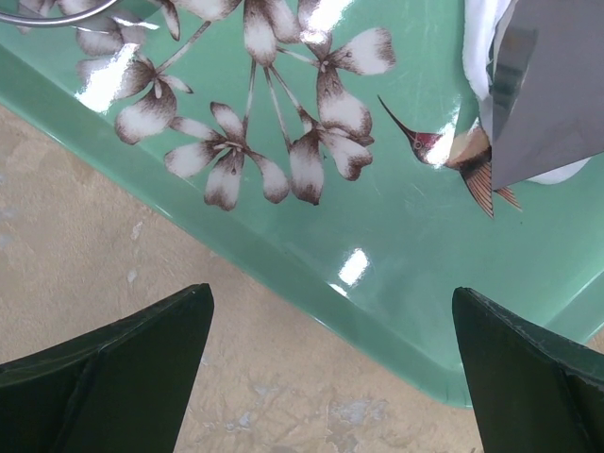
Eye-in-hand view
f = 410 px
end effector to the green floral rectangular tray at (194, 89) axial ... 6.5 centimetres.
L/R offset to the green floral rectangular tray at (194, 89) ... 5.3 centimetres to the left.
